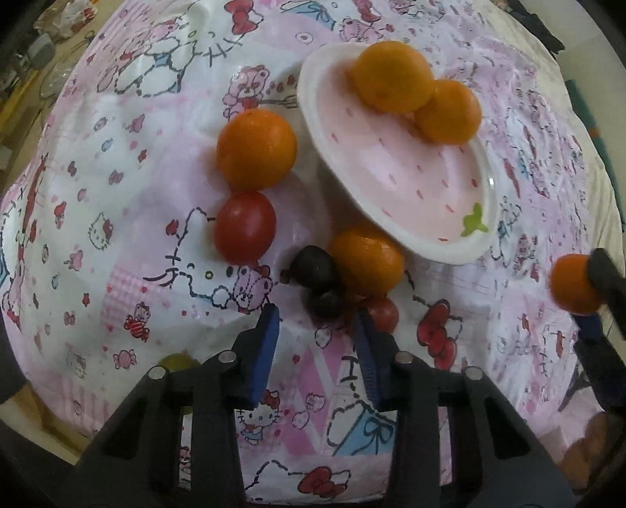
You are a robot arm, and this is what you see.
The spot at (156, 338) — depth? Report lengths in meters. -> 0.100 meters.
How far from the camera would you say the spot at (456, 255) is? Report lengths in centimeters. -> 13.8 centimeters.
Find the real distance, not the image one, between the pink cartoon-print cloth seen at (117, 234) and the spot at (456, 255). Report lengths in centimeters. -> 20.0 centimeters.
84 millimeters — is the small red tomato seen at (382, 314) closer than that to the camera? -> No.
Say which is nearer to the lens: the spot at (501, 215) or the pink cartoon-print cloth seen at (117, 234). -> The pink cartoon-print cloth seen at (117, 234).
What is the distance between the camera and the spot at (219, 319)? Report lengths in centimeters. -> 11.7 centimeters.
